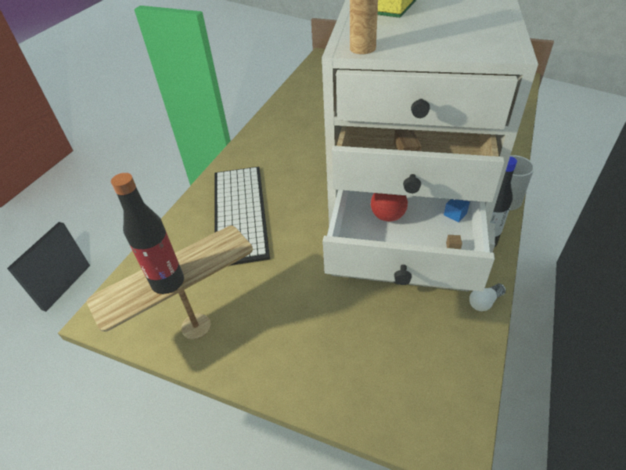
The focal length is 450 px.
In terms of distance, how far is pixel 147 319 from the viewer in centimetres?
97.3

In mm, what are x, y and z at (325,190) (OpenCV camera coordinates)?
(35, -121, 1242)

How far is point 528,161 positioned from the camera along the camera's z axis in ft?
3.634

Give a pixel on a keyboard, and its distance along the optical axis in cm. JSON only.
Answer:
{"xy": [242, 209], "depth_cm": 118.1}

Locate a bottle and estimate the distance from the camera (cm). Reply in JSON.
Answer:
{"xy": [147, 238], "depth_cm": 69.7}

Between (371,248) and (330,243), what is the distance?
0.063 meters

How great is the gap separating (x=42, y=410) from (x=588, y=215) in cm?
233.8

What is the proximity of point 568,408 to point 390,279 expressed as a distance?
1159 mm

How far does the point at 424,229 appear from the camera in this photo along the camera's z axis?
0.817 metres

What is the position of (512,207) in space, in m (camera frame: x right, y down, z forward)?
(0.503, -0.068, 1.141)

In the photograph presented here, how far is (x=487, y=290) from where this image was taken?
927 mm

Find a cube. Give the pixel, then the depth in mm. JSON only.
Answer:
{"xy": [456, 209], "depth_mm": 809}

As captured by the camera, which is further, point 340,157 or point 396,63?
point 340,157

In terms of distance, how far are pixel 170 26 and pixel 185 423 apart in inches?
60.94

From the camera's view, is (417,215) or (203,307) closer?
(417,215)

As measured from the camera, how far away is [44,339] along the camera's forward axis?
205.9 cm

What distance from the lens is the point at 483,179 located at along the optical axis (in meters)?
0.689

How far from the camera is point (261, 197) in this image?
3.991 ft

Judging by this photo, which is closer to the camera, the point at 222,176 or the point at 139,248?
the point at 139,248

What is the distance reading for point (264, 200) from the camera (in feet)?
4.030

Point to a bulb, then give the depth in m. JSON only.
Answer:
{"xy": [486, 297], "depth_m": 0.911}
